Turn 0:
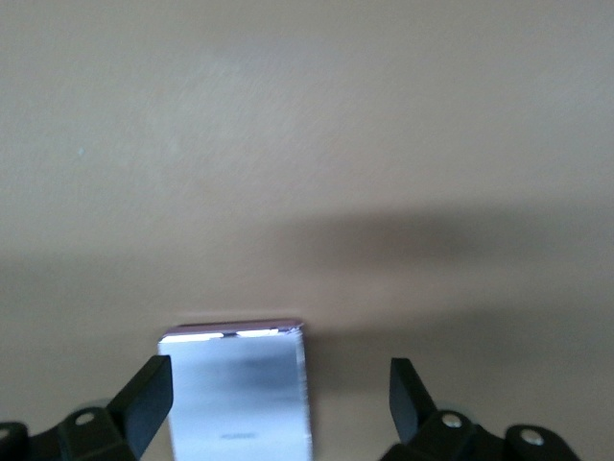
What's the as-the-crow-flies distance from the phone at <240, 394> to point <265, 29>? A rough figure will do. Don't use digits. nineteen centimetres
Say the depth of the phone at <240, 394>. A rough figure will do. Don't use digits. twenty centimetres
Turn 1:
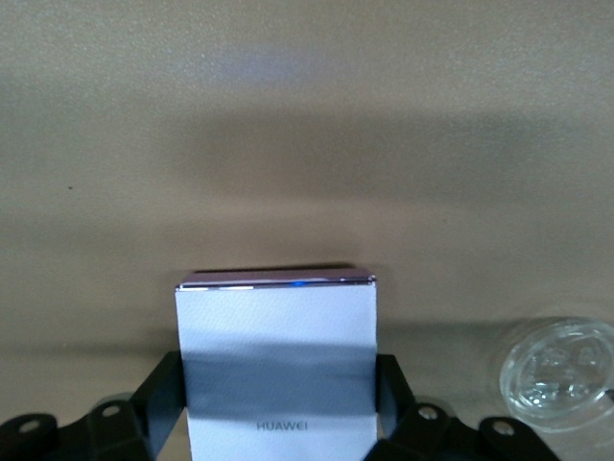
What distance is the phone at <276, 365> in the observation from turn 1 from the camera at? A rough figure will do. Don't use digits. fourteen centimetres
